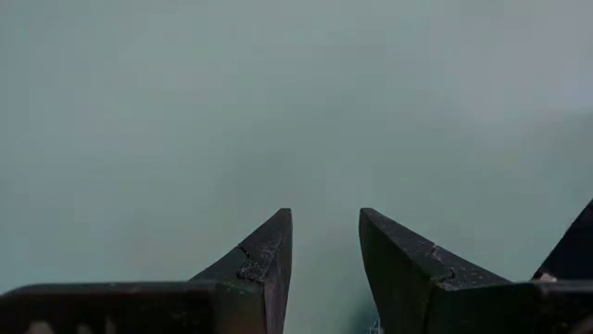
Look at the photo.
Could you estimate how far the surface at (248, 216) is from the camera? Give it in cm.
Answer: 21.6 centimeters
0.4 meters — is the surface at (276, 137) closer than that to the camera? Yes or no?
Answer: yes
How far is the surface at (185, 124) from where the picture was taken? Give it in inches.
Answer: 7.5 inches
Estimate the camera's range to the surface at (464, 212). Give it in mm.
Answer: 285 millimeters
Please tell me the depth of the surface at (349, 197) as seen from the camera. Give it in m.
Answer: 0.240 meters
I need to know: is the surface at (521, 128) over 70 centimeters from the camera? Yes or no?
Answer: no
